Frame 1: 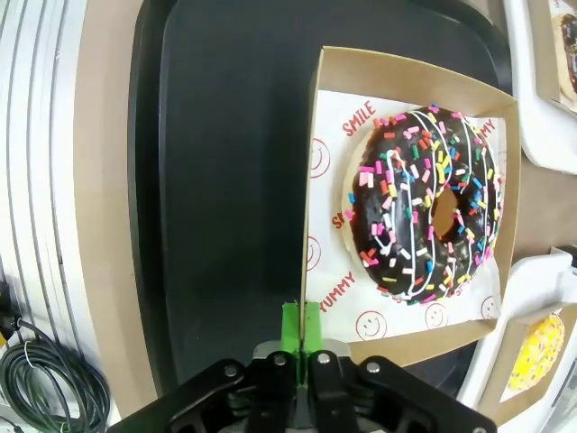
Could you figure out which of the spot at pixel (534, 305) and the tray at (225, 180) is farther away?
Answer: spot at pixel (534, 305)
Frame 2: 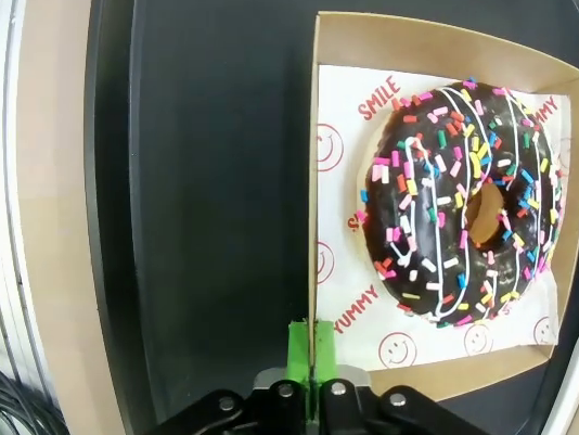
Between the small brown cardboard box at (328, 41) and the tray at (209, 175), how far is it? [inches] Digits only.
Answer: 2.7
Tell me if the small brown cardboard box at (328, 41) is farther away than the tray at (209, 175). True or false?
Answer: False
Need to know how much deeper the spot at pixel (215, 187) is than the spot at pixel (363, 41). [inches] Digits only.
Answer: 1.3
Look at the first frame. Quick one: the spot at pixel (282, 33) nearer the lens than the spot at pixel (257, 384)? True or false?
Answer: False
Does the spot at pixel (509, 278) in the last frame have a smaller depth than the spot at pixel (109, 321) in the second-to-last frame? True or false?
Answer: True
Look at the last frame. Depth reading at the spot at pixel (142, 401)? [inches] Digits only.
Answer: 6.3
